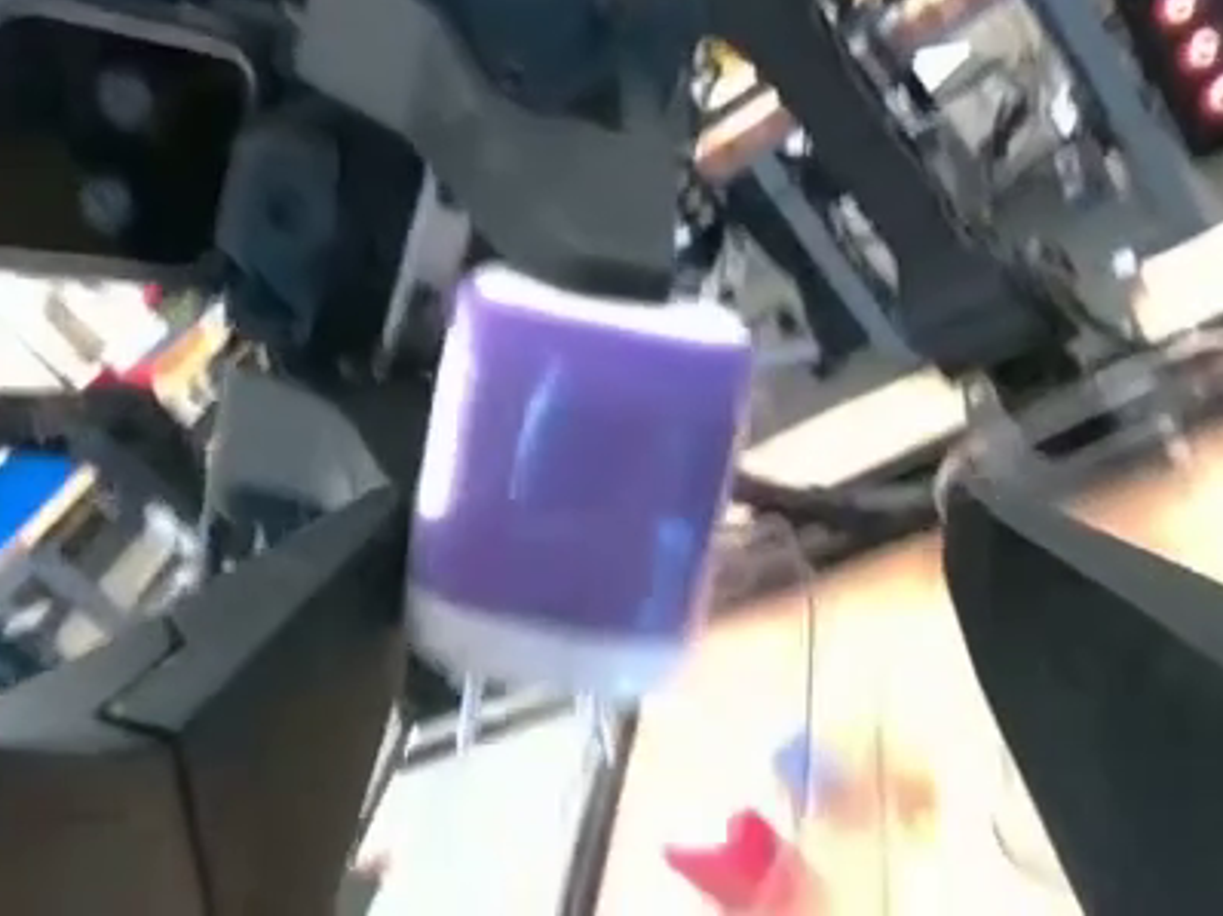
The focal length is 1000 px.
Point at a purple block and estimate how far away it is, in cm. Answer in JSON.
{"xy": [586, 384], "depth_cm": 8.9}
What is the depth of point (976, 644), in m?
0.10
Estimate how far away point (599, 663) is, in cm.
9.4
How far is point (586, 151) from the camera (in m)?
0.12
